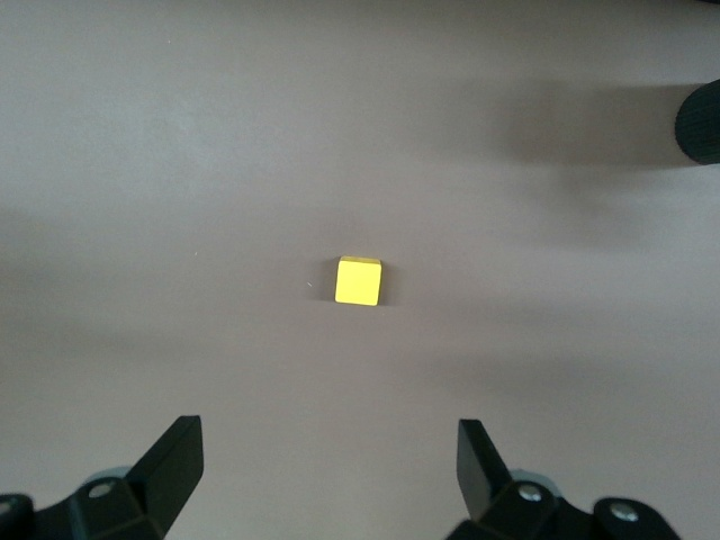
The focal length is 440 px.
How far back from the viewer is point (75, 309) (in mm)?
570

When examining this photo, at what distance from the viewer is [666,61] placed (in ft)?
1.691

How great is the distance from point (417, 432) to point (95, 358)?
446 millimetres

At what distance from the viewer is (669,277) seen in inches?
21.83

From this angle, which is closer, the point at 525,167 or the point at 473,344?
the point at 525,167

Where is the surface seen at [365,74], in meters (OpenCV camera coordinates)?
(0.003, -0.237, 0.522)

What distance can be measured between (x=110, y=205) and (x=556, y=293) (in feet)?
1.904

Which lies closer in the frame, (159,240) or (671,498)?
(159,240)

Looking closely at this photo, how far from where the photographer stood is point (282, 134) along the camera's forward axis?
0.534 metres

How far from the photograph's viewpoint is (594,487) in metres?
0.599

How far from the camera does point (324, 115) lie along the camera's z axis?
0.530 metres

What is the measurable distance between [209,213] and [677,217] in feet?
1.936

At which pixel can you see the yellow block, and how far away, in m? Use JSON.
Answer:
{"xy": [360, 281], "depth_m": 0.515}

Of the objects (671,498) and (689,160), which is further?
(671,498)

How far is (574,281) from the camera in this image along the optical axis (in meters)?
0.557

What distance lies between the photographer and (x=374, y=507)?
1.996ft

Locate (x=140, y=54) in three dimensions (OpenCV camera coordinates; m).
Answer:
(-0.269, -0.263, 0.521)

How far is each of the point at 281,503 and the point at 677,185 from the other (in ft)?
2.202
